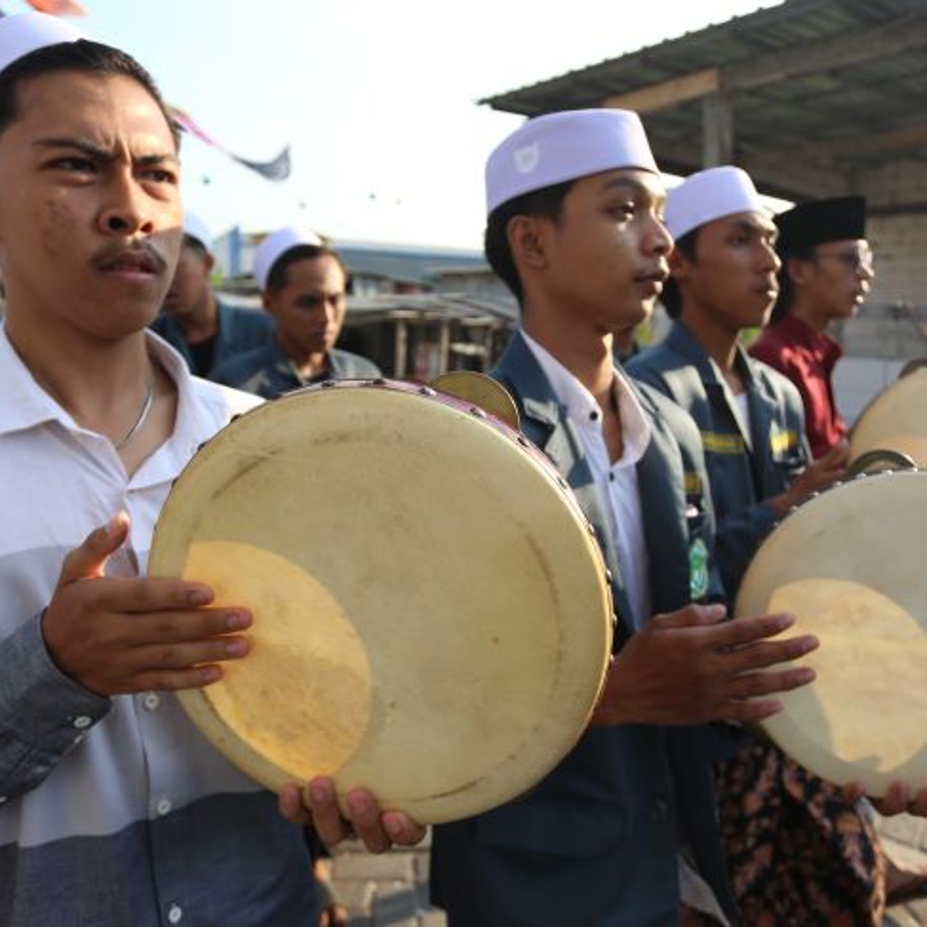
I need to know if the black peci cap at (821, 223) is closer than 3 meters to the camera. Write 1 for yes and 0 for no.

1

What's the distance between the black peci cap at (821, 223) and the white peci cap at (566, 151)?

Roughly 85.6 centimeters.

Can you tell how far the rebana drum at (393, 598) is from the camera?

Looks like 64.6 centimeters.

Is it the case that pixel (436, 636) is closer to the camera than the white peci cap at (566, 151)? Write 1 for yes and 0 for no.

1

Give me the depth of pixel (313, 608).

Depth: 65.0 centimeters.

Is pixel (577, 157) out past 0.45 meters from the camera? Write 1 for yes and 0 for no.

1

